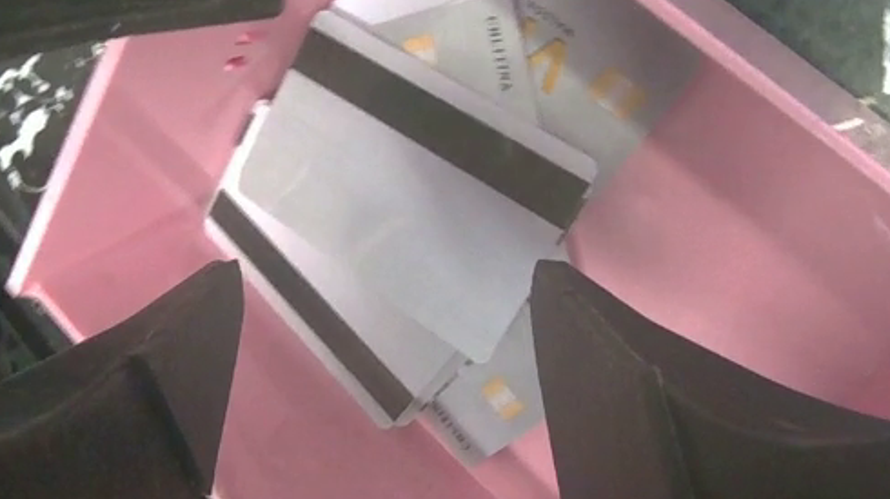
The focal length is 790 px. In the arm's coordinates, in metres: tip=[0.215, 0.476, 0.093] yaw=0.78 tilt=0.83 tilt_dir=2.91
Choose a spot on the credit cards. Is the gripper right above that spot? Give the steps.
Credit cards: pixel (425, 189)
Going straight down, the gripper lands at: (471, 209)
Offset right in the image ≈ -0.013 m
Offset up in the image ≈ 0.003 m
Image right, in the arm's axes = (cos(yaw), sin(yaw)) = (cos(0.78), sin(0.78)) = (0.711, 0.703)
Image up, in the arm's axes = (-sin(yaw), cos(yaw)) = (-0.703, 0.711)
Move = offset right · image right + offset up · image up = -0.013 · (0.711, 0.703) + 0.003 · (-0.703, 0.711) = (-0.011, -0.007) m
New position = tip + move = (0.215, 0.476) + (-0.011, -0.007) = (0.204, 0.469) m
Length of the move = √((-0.011)² + (-0.007)²) = 0.013 m
Lined up (within 0.02 m)? 0.013 < 0.02, so yes
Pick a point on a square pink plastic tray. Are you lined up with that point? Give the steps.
Square pink plastic tray: pixel (787, 225)
Going straight down, the gripper lands at: (471, 209)
Offset right in the image ≈ 0.071 m
Offset up in the image ≈ 0.002 m
Image right, in the arm's axes = (cos(yaw), sin(yaw)) = (cos(0.78), sin(0.78)) = (0.711, 0.703)
Image up, in the arm's axes = (-sin(yaw), cos(yaw)) = (-0.703, 0.711)
Move = offset right · image right + offset up · image up = 0.071 · (0.711, 0.703) + 0.002 · (-0.703, 0.711) = (0.049, 0.051) m
New position = tip + move = (0.215, 0.476) + (0.049, 0.051) = (0.264, 0.527) m
Length of the move = √(0.049² + 0.051²) = 0.071 m
Lined up (within 0.02 m)? 0.071 ≥ 0.02, so no
